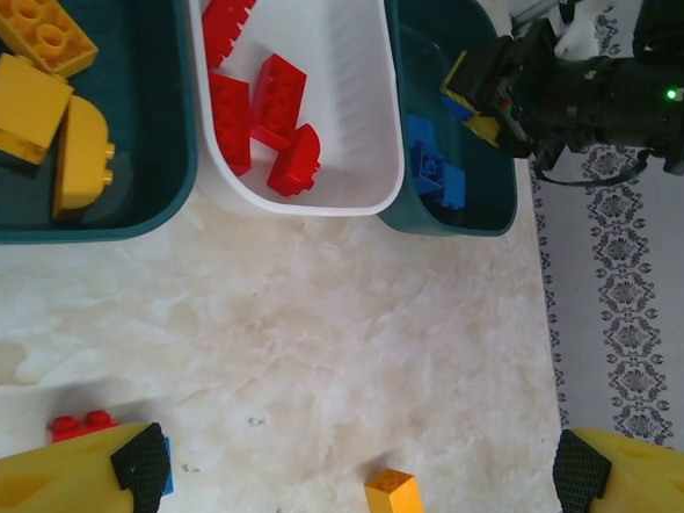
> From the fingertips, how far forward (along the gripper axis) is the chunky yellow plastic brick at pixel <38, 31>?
21 cm
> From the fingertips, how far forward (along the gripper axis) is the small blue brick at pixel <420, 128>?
38 cm
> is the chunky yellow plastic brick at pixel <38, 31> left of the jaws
yes
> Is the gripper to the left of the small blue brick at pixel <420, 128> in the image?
yes
